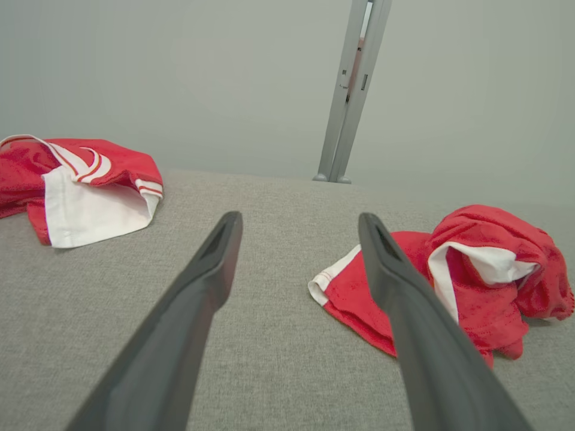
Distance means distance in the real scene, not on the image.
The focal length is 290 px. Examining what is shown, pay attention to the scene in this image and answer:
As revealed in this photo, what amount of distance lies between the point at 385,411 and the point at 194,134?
671mm

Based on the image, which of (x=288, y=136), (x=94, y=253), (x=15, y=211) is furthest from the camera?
(x=288, y=136)

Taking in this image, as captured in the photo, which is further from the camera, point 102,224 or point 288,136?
point 288,136

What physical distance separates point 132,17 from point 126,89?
0.477 ft

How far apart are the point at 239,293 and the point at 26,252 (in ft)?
0.664

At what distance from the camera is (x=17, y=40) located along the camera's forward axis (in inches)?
22.30

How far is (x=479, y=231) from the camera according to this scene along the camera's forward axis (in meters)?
0.237

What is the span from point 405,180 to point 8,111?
3.261 feet

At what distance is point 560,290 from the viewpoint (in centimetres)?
24.6

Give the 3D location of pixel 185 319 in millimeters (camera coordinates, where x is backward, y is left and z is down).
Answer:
(-68, 23, 24)

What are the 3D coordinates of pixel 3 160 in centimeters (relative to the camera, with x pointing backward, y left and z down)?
(-29.7, 29.8, -5.7)

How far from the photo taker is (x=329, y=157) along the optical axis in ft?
2.501

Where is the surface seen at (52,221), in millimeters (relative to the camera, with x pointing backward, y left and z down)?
(-272, 220, 6)

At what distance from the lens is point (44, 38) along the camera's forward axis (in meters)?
0.569

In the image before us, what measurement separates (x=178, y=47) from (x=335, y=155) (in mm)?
436

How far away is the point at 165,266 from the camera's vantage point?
270mm

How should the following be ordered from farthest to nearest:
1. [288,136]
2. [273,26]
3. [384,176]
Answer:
1. [384,176]
2. [288,136]
3. [273,26]

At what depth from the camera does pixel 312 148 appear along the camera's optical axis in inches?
29.30

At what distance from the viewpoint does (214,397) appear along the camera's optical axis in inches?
7.52

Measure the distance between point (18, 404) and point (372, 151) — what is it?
756 mm

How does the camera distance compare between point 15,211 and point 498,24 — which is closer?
point 15,211

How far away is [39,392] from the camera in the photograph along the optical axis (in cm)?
17.9

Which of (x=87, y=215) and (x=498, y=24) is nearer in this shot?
(x=87, y=215)
